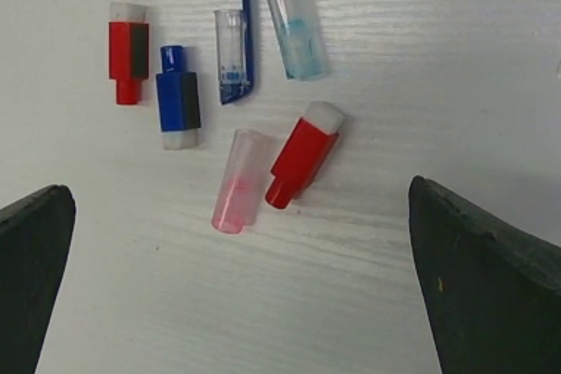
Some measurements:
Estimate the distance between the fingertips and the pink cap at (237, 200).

The distance from the fingertips to the pink cap at (237, 200) is 67 mm.

